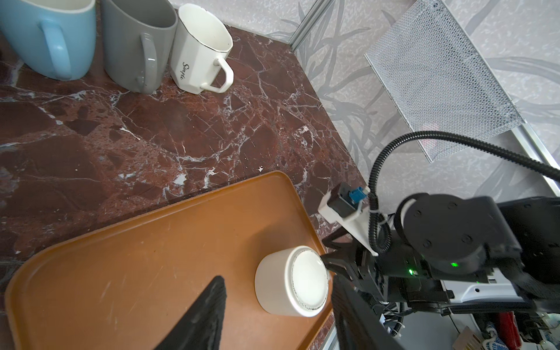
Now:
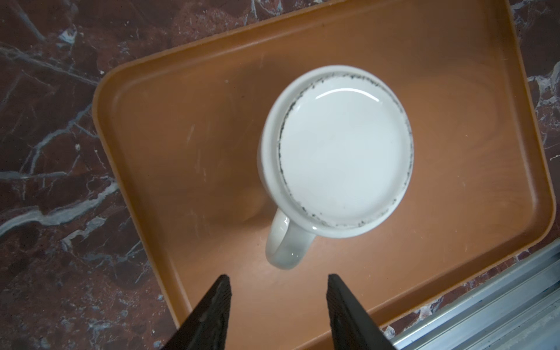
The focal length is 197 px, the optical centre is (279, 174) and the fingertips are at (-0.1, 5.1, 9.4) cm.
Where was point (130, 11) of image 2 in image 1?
[62, 202]
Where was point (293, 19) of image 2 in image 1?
[192, 200]
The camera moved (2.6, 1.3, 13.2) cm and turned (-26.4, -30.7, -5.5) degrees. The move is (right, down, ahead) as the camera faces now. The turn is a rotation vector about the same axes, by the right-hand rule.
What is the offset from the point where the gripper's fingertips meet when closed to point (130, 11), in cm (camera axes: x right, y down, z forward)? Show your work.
In image 1: (62, 202)
Lens distortion: small, but non-square pixels can throw off triangulation
Depth by eye ≈ 15.7 cm
Right of the camera ≈ -11.9 cm
Down from the camera ≈ -12.2 cm
Offset = (right, down, depth) - fingertips = (-11.9, -12.2, 15.7) - (-0.1, 5.1, 9.4) = (-11.8, -17.3, 6.3) cm
Would the fingertips close on that exact spot? no
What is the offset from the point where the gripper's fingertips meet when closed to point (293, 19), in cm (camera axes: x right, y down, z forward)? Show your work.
In image 1: (192, 200)
Lens distortion: small, but non-square pixels can throw off triangulation
Depth by eye ≈ 16.5 cm
Right of the camera ≈ 1.2 cm
Down from the camera ≈ -12.2 cm
Offset = (right, down, depth) - fingertips = (1.2, -12.2, 16.5) - (-0.1, 5.1, 9.4) = (1.3, -17.3, 7.1) cm
Would the fingertips close on that exact spot? no
